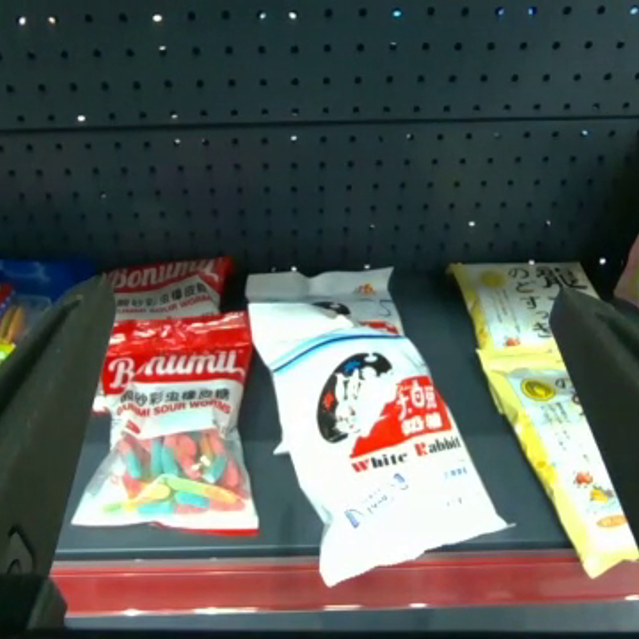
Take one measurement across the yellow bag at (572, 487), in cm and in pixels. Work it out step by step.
Real size: about 17.9 cm
Edge pixels: (518, 356), (606, 570)
Apparent size = sqrt((606 - 518)^2 + (570 - 356)^2) = 231 px
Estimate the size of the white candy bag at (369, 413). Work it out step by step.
Real size: about 18.1 cm
Edge pixels: (337, 315), (416, 556)
Apparent size = sqrt((416 - 337)^2 + (556 - 315)^2) = 254 px
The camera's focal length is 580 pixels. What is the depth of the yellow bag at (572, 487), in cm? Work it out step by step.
Distance from the camera = focal length * real size / apparent size = 580 * 17.9 / 231 = 44.9 cm
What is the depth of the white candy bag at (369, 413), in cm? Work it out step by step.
Distance from the camera = focal length * real size / apparent size = 580 * 18.1 / 254 = 41.3 cm
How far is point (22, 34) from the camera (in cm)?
42.7
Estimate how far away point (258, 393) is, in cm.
48.4
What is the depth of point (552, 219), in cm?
55.6
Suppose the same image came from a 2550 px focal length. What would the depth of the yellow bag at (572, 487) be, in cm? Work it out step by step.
Distance from the camera = focal length * real size / apparent size = 2550 * 17.9 / 231 = 197.6 cm
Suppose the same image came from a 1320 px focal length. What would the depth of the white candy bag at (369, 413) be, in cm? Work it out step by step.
Distance from the camera = focal length * real size / apparent size = 1320 * 18.1 / 254 = 94.1 cm
